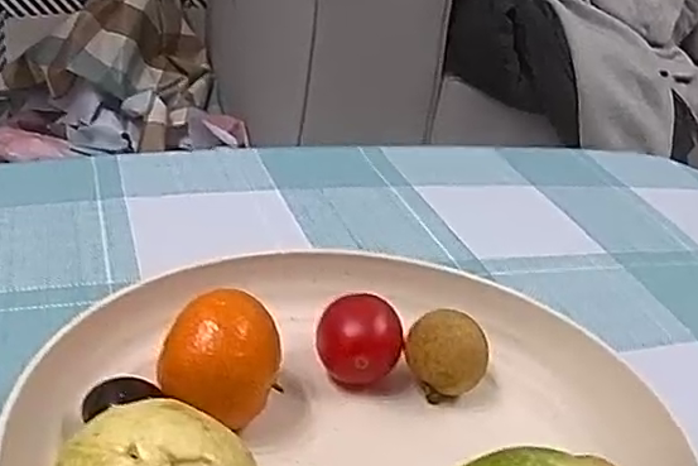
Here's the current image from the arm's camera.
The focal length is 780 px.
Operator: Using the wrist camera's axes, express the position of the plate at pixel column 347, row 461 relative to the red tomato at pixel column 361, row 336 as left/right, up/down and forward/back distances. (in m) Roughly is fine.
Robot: left by 0.01, down by 0.04, back by 0.02
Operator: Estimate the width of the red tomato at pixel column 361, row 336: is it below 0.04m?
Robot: Yes.
